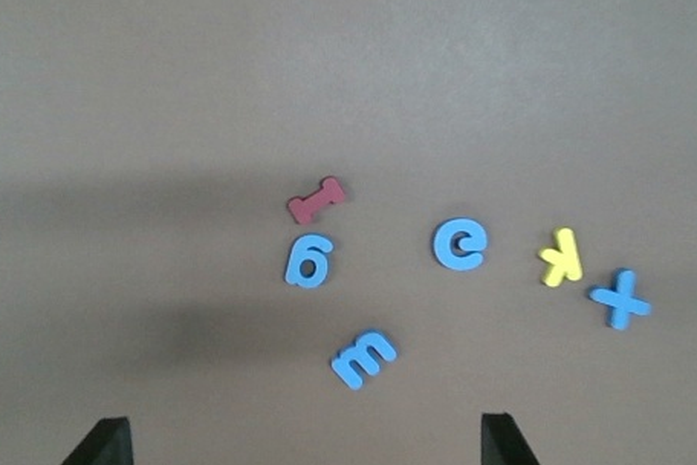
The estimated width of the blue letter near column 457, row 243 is 3 centimetres.
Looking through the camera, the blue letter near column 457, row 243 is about 36 centimetres away.
